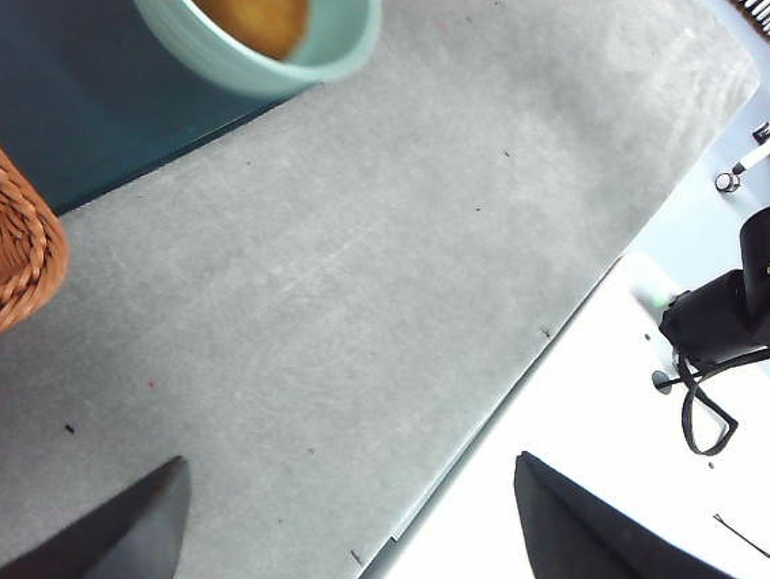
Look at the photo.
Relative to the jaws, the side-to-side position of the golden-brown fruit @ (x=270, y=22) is 54 mm left.
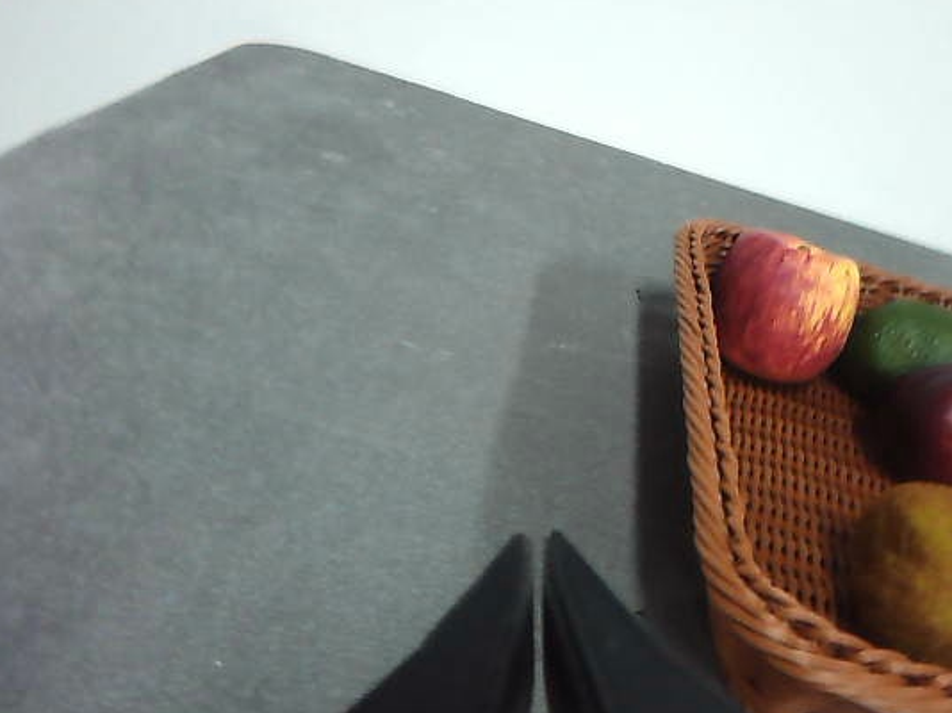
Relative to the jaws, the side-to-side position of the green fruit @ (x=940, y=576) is 127 mm right.
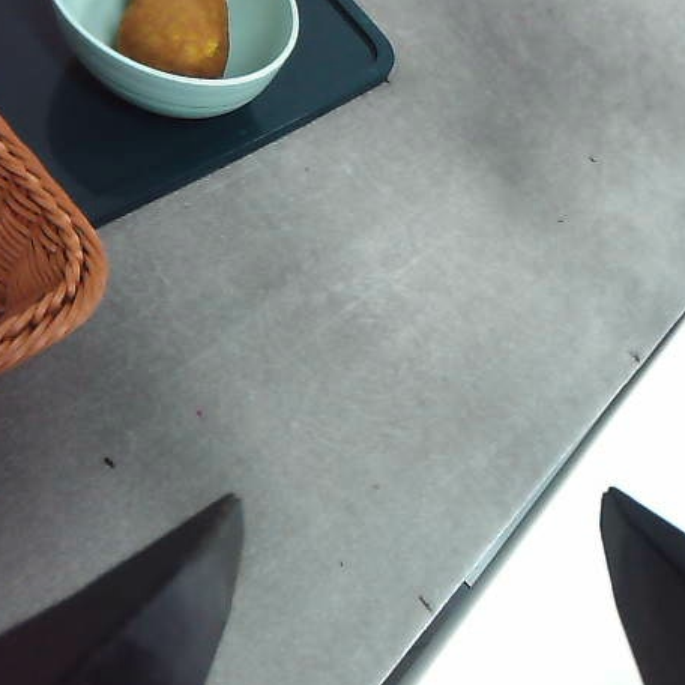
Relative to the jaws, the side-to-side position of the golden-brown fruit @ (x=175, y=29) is 126 mm left.
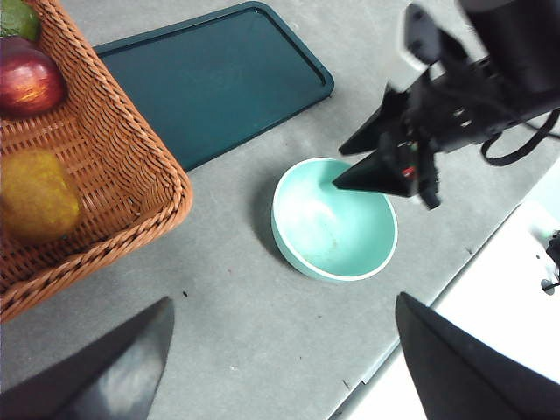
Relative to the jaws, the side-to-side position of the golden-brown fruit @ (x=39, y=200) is 173 mm left.
